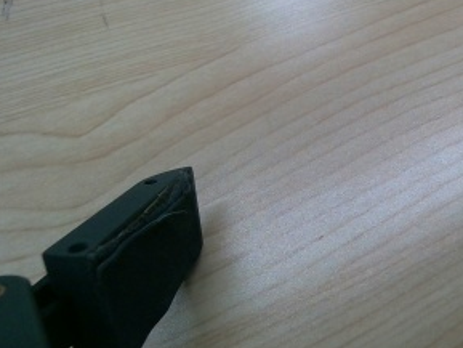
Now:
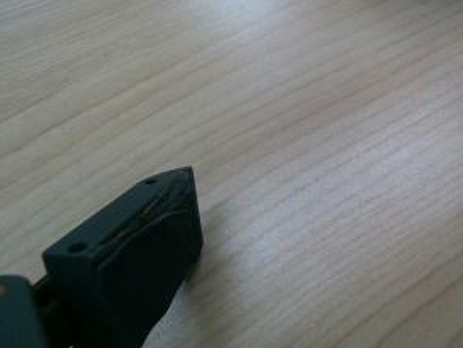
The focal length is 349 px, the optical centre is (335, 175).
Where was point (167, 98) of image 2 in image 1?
[347, 64]
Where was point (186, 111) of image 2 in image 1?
[367, 77]
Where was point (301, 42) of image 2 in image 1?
out of view
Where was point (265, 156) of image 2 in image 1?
[447, 128]
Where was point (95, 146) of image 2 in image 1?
[283, 100]
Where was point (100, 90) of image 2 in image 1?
[282, 49]
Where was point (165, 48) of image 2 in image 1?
[341, 17]
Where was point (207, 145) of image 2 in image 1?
[390, 111]
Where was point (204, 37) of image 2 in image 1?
[377, 11]
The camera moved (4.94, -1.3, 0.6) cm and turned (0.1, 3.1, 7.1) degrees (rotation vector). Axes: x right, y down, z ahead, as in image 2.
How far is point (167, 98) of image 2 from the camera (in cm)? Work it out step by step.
Match in image 1: (347, 64)
Lens distortion: small
With the camera's turn undone = (347, 64) rotated by (-0.1, -3.1, -7.1) degrees = (314, 65)
Disparity in x = 314 - 167 = 147 px
Pixels from centre = 314 - 335 = -21 px
Depth = (focal length · move right - pixels from centre · move ahead) / disparity = (349 · 4.94 - (-21) · 0.6) / 147 = (1724.06 - (-12.6)) / 147 = 1736.66 / 147 = 11.8 cm
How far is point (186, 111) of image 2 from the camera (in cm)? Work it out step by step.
Match in image 1: (367, 77)
Lens distortion: small
With the camera's turn undone = (367, 77) rotated by (-0.1, -3.1, -7.1) degrees = (336, 76)
Disparity in x = 336 - 186 = 150 px
Pixels from centre = 336 - 335 = 1 px
Depth = (focal length · move right - pixels from centre · move ahead) / disparity = (349 · 4.94 - 1 · 0.6) / 150 = (1724.06 - 0.6) / 150 = 1723.46 / 150 = 11.5 cm
